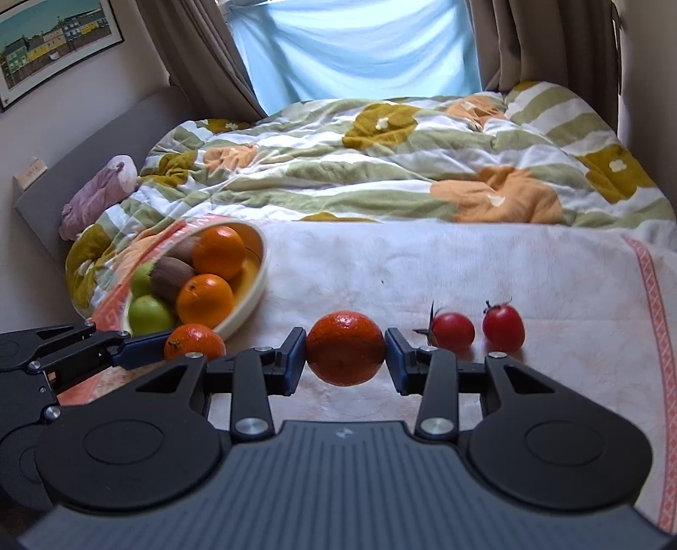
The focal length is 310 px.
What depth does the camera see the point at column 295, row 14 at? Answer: That's 45.9 inches.
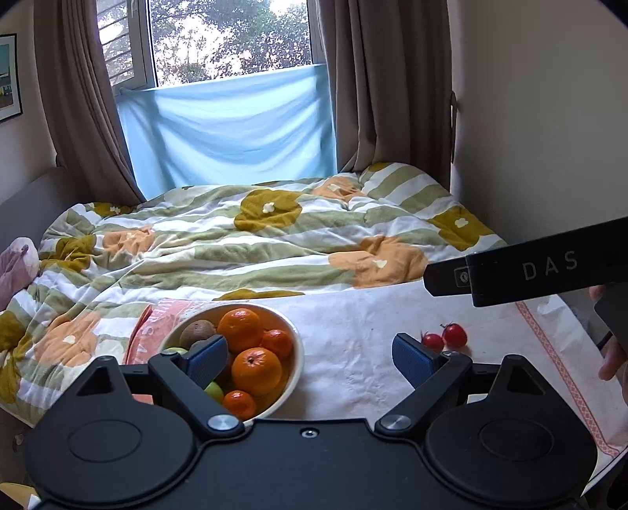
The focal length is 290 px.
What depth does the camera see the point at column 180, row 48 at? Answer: That's 43.0 inches.
